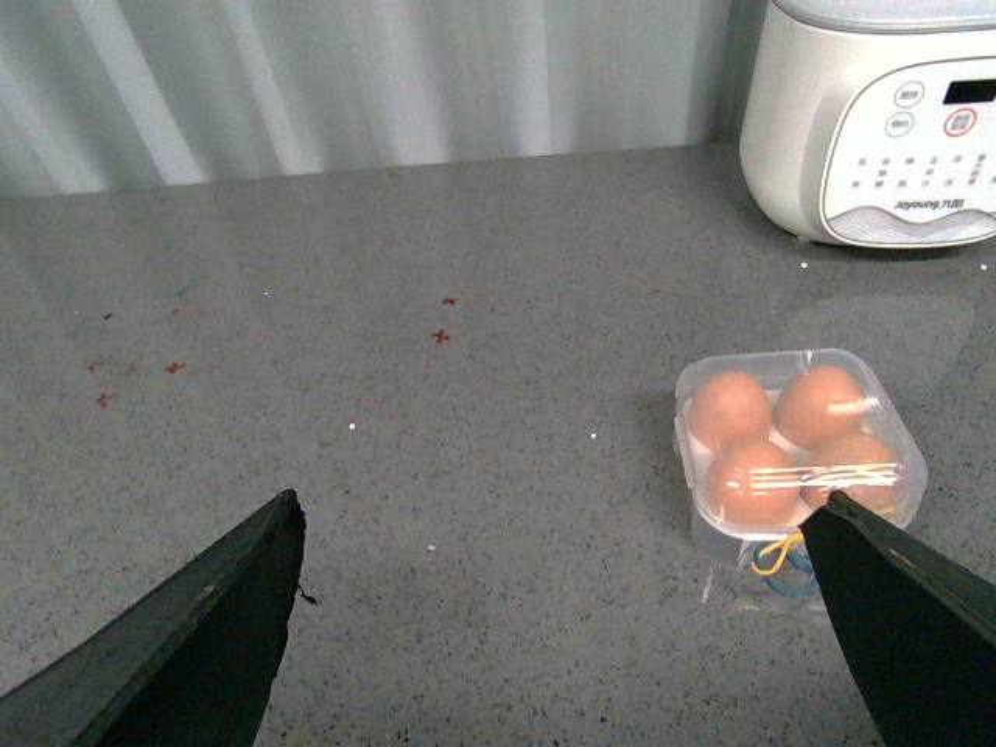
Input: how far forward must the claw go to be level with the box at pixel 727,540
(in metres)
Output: about 0.139 metres
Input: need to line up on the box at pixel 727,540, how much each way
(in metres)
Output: 0.101 metres to the right, 0.142 metres down
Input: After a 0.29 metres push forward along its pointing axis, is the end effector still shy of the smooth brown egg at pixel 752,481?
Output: no
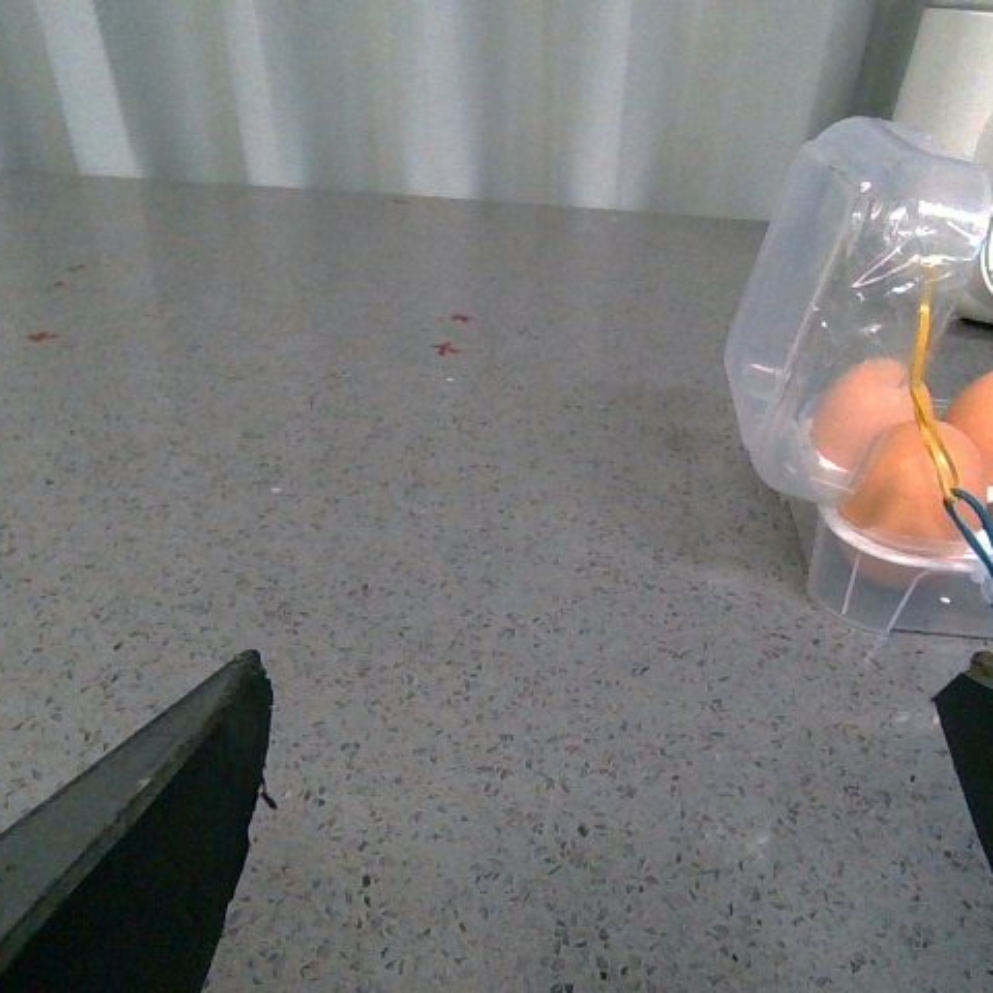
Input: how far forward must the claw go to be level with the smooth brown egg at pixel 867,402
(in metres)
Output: about 0.168 metres
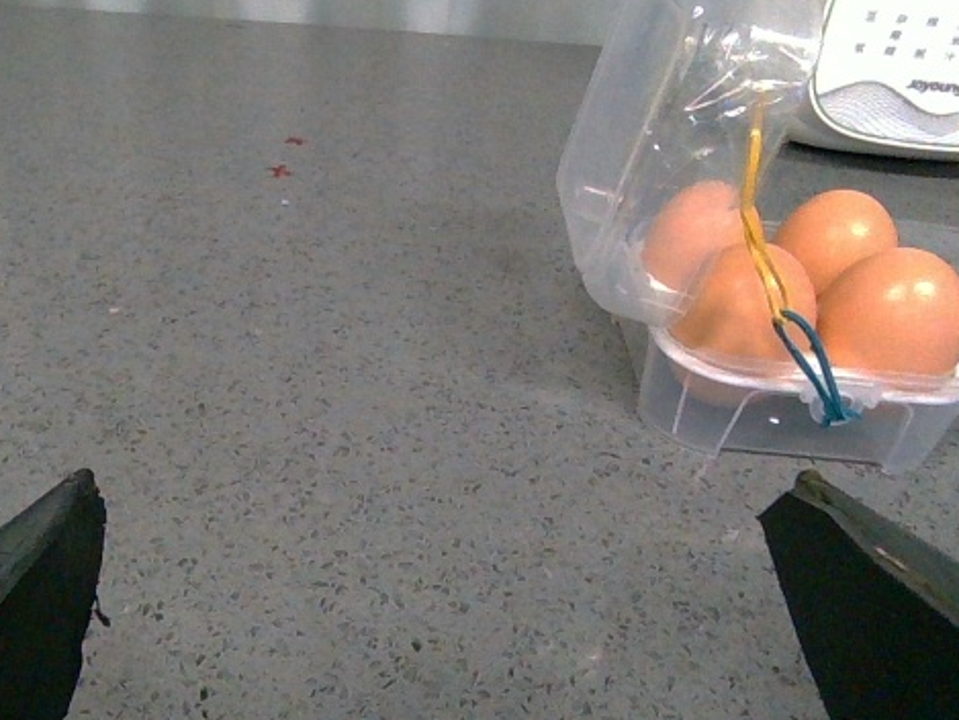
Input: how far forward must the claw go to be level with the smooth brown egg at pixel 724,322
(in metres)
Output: about 0.134 metres
